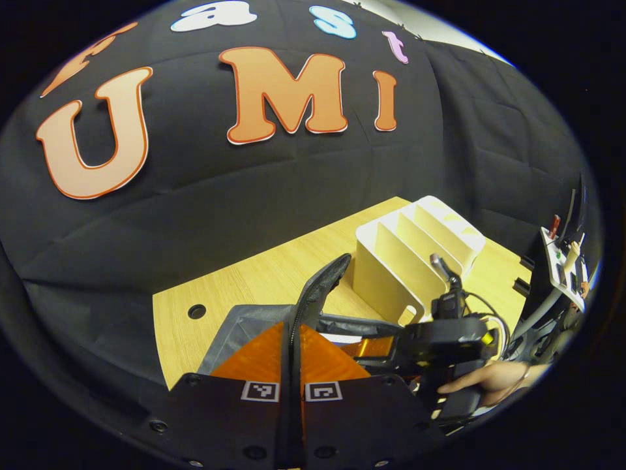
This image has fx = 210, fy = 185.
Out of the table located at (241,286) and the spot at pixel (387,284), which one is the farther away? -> The table located at (241,286) is further away.
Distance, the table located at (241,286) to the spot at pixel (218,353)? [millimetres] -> Just about 257 millimeters.
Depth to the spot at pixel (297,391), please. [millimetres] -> That's 64 millimeters.
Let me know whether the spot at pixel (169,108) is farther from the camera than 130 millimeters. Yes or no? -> yes
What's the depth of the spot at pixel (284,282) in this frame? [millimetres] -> 573 millimeters.
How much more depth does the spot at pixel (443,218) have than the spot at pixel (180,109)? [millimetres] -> The gap is 235 millimeters.
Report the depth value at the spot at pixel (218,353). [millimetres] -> Roughly 325 millimeters from the viewpoint.
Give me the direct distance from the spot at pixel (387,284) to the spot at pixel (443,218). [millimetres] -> That's roughly 310 millimeters.
